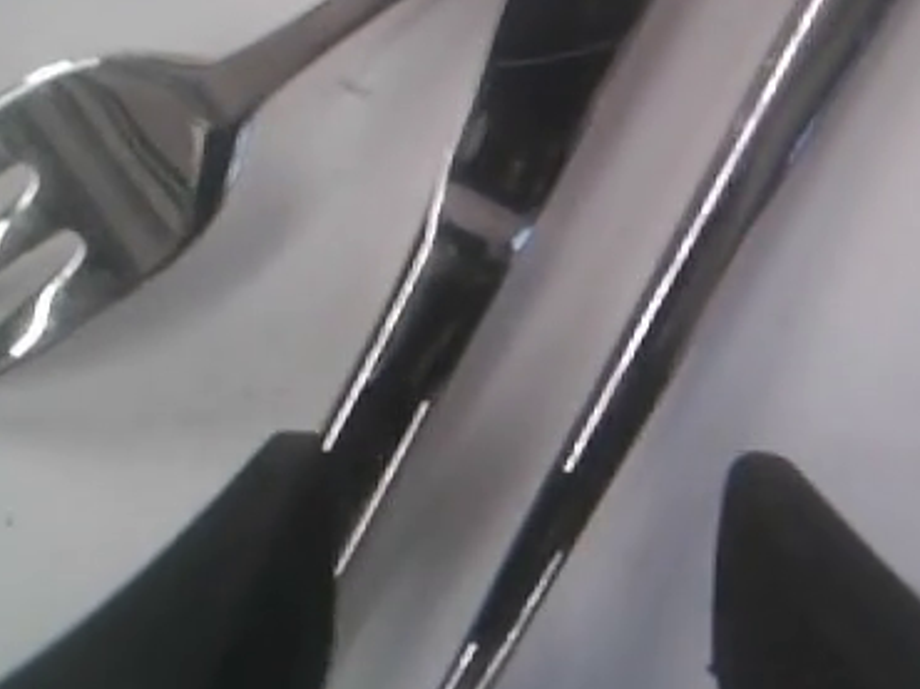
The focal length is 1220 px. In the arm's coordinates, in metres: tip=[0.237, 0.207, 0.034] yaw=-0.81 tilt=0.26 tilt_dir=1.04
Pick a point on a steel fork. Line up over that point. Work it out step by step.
Steel fork: pixel (63, 197)
Spot straight below the gripper: (538, 525)
Error right in the picture ≈ -0.057 m
Error up in the picture ≈ 0.038 m
Picture right, in the arm's axes = (cos(yaw), sin(yaw)) = (cos(-0.81), sin(-0.81)) = (0.689, -0.724)
Picture up, in the arm's axes = (-sin(yaw), cos(yaw)) = (0.724, 0.689)
Move = error right × picture right + error up × picture up = -0.057 × (0.689, -0.724) + 0.038 × (0.724, 0.689) = (-0.012, 0.067) m
Target = tip + move = (0.237, 0.207) + (-0.012, 0.067) = (0.225, 0.274) m
Distance to move = √((-0.012)² + 0.067²) = 0.068 m
Lined up already (within 0.02 m)? 0.068 ≥ 0.02, so no
